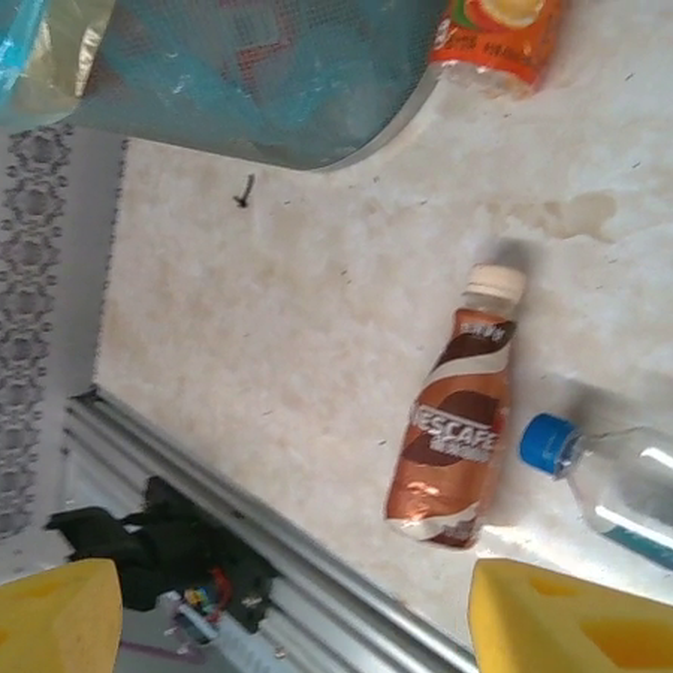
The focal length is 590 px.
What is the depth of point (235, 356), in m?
0.539
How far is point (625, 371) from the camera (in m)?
0.313
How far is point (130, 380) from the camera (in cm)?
67.0
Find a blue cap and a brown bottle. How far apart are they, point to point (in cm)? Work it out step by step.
Blue cap: pixel (548, 434), depth ~ 30.4 cm
Brown bottle: pixel (444, 482), depth ~ 32.6 cm
Offset in the image plane ~ 5.6 cm
Depth offset = 32.6 - 30.4 = 2.2 cm
Total distance = sqrt(offset in the image plane**2 + depth offset**2) = sqrt(5.6**2 + 2.2**2) = 6.0 cm
